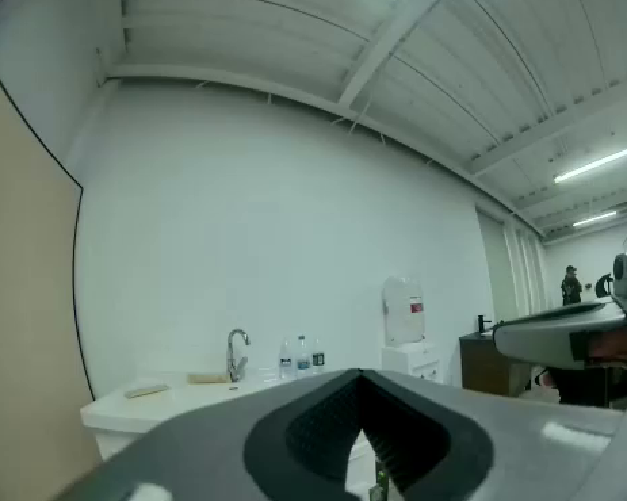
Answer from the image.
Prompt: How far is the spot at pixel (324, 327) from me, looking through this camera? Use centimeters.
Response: 115.4

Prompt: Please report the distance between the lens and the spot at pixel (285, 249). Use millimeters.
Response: 1203

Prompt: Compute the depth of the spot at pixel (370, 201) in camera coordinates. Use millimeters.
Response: 1512

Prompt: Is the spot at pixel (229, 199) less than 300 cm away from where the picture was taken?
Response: yes

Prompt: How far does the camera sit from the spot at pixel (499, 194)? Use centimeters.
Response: 226.1

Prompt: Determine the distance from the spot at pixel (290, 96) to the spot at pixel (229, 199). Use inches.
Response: 36.5

